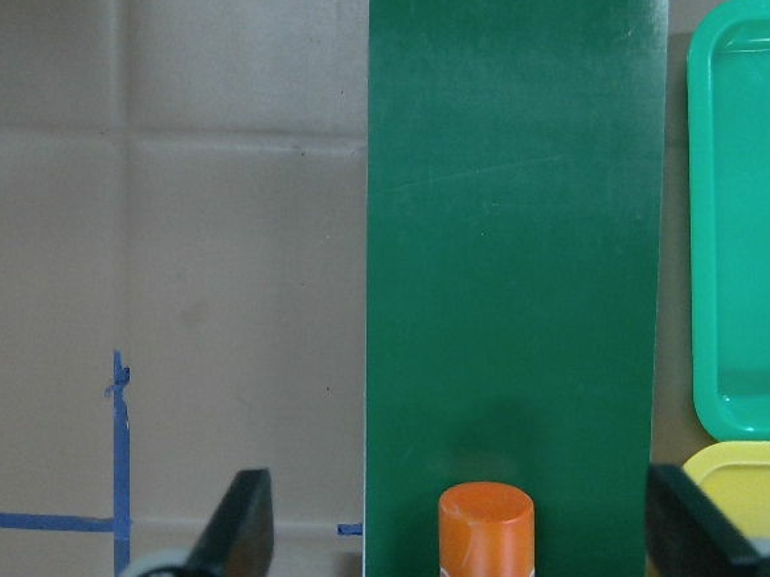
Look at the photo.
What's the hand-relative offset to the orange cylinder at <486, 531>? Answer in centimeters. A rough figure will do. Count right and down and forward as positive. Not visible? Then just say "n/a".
2, 7, 11
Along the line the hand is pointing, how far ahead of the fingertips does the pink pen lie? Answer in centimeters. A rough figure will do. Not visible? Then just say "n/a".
n/a
